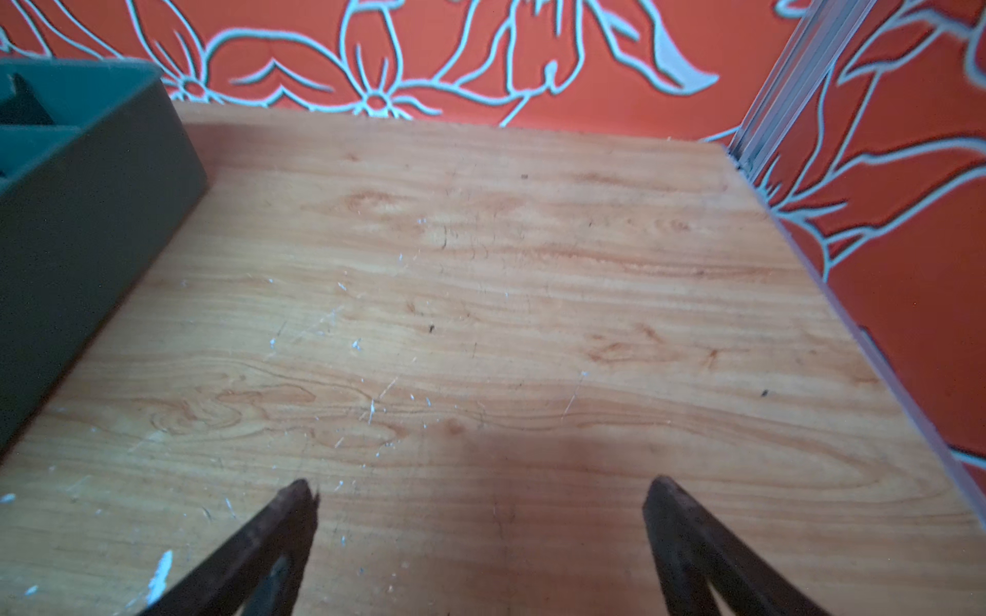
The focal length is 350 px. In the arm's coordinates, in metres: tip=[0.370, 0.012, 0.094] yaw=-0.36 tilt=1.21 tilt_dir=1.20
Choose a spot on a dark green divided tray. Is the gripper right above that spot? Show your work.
Dark green divided tray: pixel (100, 168)
Spot straight below the gripper: (474, 549)
Error right in the image ~ -0.226 m
Error up in the image ~ 0.170 m
Image right, in the arm's axes = (cos(yaw), sin(yaw)) = (cos(-0.36), sin(-0.36)) = (0.936, -0.352)
Image up, in the arm's axes = (-sin(yaw), cos(yaw)) = (0.352, 0.936)
Move = error right * image right + error up * image up = -0.226 * (0.936, -0.352) + 0.170 * (0.352, 0.936) = (-0.152, 0.239) m
Target = tip + move = (0.370, 0.012) + (-0.152, 0.239) = (0.218, 0.251) m
Length of the move = sqrt((-0.152)**2 + 0.239**2) = 0.283 m
Lined up (within 0.02 m)? 0.283 >= 0.02, so no
